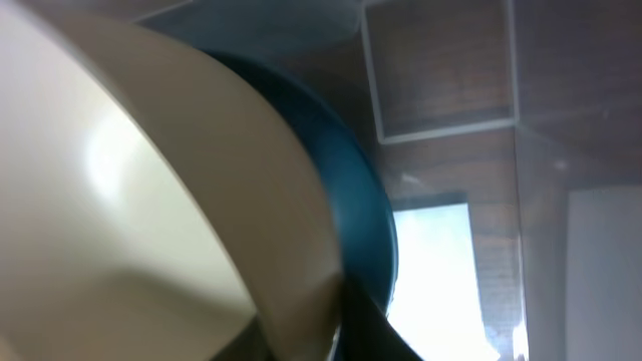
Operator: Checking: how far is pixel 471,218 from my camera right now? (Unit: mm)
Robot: The depth is 185 mm.
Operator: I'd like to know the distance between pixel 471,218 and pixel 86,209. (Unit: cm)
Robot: The distance is about 19.2 cm.
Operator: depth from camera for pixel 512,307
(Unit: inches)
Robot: 7.6 in or so.
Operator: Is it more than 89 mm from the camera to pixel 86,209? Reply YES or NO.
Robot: YES.
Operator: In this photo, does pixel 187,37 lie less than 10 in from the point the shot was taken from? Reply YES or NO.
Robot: YES.
